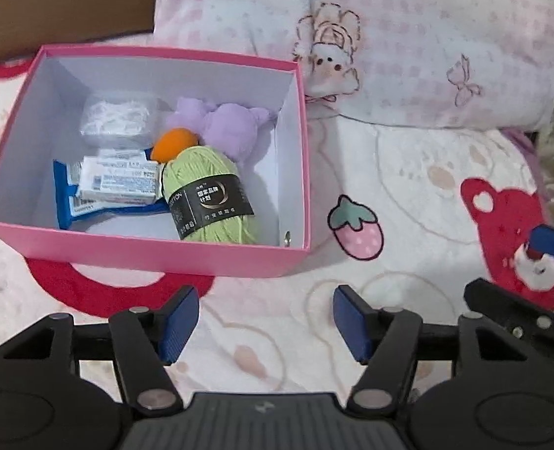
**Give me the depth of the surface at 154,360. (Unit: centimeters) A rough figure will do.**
7 centimeters.

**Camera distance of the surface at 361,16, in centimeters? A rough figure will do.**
39 centimeters.

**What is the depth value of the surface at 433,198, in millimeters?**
462 millimeters.

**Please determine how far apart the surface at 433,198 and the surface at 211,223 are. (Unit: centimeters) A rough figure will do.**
30 centimeters.

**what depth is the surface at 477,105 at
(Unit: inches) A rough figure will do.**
18 inches.

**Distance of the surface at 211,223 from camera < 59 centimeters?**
Yep.

